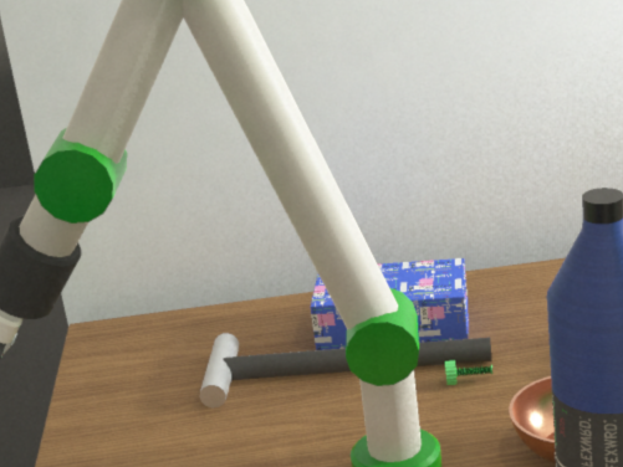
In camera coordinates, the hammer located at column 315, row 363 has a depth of 1.41 m.
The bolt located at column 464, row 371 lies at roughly 1.36 m from the camera.
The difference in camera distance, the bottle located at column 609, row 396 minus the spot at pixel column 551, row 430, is -0.27 m.
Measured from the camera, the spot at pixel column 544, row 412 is 1.26 m away.
